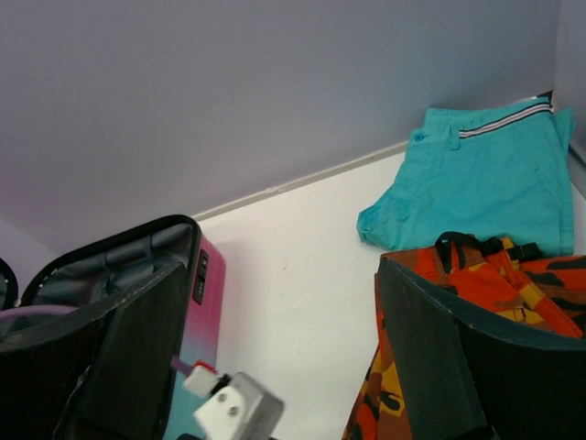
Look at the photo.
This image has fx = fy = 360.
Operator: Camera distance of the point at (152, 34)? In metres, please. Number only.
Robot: 0.549
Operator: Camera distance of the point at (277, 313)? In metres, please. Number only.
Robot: 0.578
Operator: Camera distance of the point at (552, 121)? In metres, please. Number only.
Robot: 0.545
